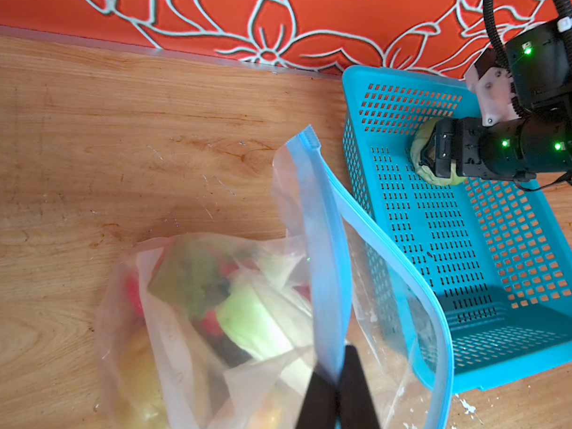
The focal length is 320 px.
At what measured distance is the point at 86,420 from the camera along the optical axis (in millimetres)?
304

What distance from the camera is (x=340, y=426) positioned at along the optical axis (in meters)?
0.071

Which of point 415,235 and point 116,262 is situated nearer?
point 116,262

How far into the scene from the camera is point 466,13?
0.458 metres

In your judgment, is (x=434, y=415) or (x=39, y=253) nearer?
(x=434, y=415)

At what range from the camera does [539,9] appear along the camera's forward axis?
1.497ft

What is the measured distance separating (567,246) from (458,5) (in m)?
0.373

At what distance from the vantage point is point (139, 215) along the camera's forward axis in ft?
1.227

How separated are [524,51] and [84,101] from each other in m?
0.479

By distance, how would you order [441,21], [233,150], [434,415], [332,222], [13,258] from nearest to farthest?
[332,222], [434,415], [13,258], [233,150], [441,21]

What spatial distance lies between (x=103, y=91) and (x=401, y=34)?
0.446m

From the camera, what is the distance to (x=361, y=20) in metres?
0.461

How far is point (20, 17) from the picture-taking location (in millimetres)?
442

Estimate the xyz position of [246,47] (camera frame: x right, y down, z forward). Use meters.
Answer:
(-0.059, -0.249, 0.496)

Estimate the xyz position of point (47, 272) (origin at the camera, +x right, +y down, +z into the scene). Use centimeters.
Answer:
(-21.7, 4.7, 33.8)

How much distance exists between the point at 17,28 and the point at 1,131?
164 millimetres

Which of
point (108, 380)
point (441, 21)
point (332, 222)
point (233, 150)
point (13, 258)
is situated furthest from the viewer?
point (441, 21)

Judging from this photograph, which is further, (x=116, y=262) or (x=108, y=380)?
(x=116, y=262)

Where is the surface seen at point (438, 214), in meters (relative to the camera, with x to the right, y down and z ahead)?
(0.234, -0.001, 0.456)

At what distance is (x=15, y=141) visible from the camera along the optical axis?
1.239ft

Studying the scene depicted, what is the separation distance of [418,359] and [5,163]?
0.440 m

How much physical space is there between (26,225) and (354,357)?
0.373 meters

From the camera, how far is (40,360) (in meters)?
0.314
